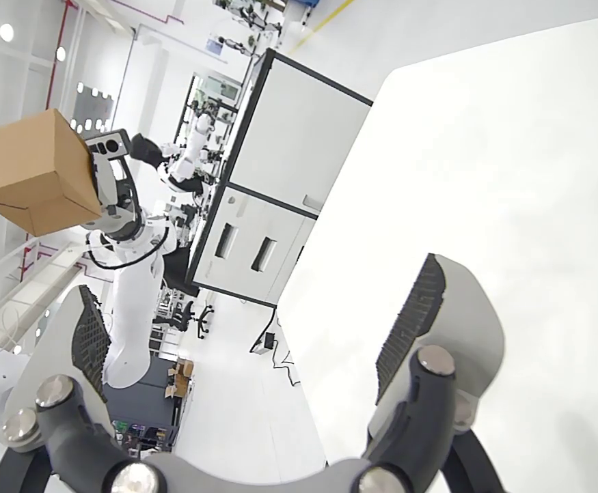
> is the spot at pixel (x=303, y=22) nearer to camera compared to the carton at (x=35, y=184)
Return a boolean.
False
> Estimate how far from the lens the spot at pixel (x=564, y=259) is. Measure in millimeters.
Approx. 285 millimeters
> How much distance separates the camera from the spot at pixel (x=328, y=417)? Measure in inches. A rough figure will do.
Approx. 19 inches
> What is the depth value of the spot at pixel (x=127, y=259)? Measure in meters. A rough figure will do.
Approx. 0.50 meters
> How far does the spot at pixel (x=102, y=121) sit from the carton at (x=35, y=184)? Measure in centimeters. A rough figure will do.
Approx. 619 centimeters
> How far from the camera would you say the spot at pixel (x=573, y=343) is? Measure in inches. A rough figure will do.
Approx. 10 inches
